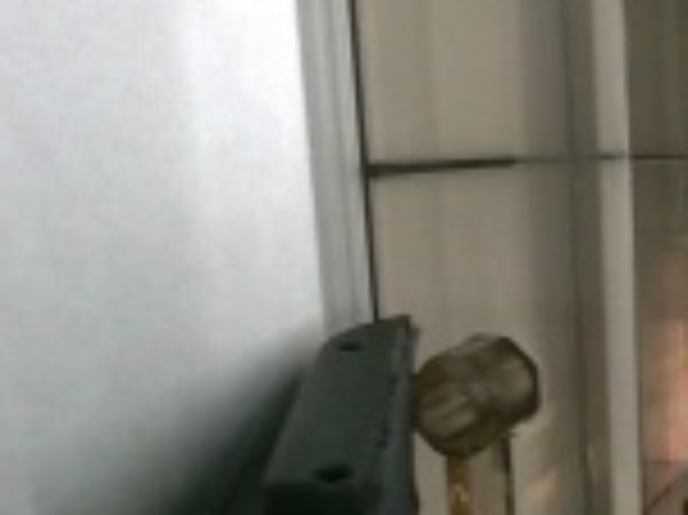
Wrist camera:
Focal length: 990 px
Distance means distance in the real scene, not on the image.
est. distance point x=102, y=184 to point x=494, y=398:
3.7 cm
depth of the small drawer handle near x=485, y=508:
8.9 cm
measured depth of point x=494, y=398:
8.6 cm
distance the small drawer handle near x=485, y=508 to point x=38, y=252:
4.4 cm
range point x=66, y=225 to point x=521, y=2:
9.8 cm
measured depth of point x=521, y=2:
15.5 cm
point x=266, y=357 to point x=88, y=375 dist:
1.9 cm
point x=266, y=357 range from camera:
9.3 cm
